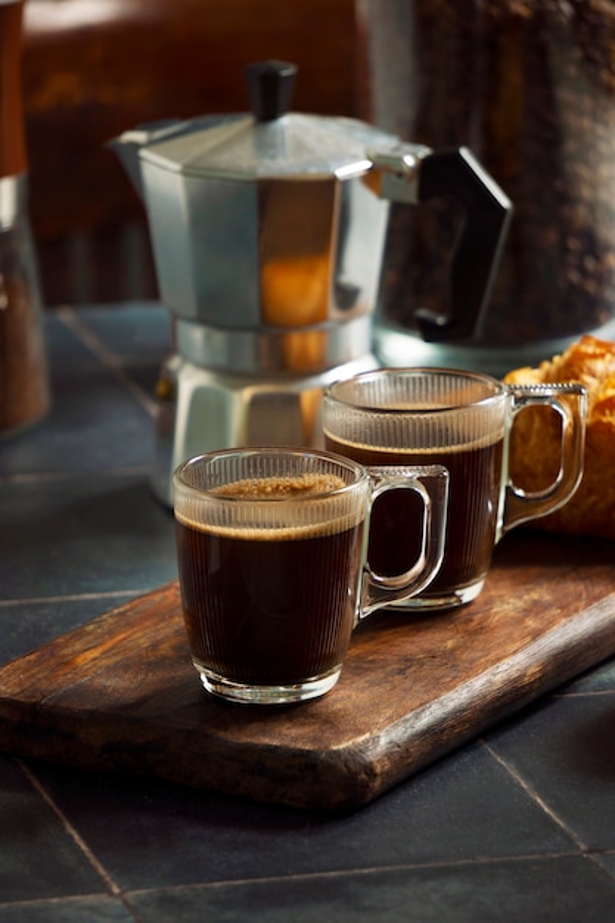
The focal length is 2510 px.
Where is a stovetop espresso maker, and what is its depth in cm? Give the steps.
Pixel: (285, 261)
Opposite edges: (157, 491), (373, 129)
Size in the image = √((373 − 157)² + (491 − 129)²) = 422 px
Actual size ≈ 17.8 cm
Depth = focal length × actual size / size in the image = 2510 × 17.8 / 422 = 105.9 cm
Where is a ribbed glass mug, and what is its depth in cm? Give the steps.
Pixel: (288, 563)
Opposite edges: (193, 664), (429, 466)
Size in the image = √((429 − 193)² + (664 − 466)²) = 308 px
Actual size ≈ 10.3 cm
Depth = focal length × actual size / size in the image = 2510 × 10.3 / 308 = 83.9 cm
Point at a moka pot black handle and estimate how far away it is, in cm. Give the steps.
Pixel: (468, 242)
Opposite edges: (462, 338), (466, 148)
Size in the image = √((466 − 462)² + (338 − 148)²) = 190 px
Actual size ≈ 8.0 cm
Depth = focal length × actual size / size in the image = 2510 × 8.0 / 190 = 105.7 cm
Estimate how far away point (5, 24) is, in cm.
113.2
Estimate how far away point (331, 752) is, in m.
0.811
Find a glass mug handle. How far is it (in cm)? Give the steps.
Pixel: (429, 541)
Opposite edges: (390, 605), (426, 465)
Size in the image = √((426 − 390)² + (605 − 465)²) = 145 px
Actual size ≈ 5.0 cm
Depth = focal length × actual size / size in the image = 2510 × 5.0 / 145 = 86.6 cm
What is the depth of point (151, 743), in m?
0.828
